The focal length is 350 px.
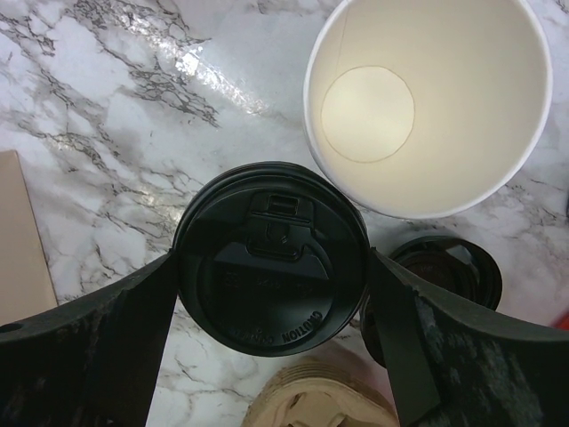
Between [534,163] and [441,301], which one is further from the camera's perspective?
[534,163]

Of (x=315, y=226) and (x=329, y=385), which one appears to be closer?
(x=315, y=226)

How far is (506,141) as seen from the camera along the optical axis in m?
0.133

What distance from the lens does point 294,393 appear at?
22.8 centimetres

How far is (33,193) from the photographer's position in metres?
0.262

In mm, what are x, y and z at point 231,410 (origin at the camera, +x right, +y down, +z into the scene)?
(-48, 170, 301)

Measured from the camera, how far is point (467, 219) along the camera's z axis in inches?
10.29

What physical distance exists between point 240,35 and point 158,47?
5.7cm

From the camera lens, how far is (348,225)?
142 mm

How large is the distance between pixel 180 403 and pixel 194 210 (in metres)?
0.234

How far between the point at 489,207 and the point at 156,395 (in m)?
0.313

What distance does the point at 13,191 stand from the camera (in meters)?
0.262

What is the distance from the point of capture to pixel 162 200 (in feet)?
0.860

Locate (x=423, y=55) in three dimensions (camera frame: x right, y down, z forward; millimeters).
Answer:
(67, -79, 171)

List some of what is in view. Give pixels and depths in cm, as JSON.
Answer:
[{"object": "loose black lid", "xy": [442, 277], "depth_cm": 25.6}, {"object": "empty white cup", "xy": [427, 98], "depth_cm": 19.9}, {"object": "round black lid", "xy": [268, 303], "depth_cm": 15.3}]

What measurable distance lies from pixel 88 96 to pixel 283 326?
21.4 centimetres

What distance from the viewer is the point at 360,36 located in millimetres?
158

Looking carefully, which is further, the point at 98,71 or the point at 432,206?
the point at 98,71
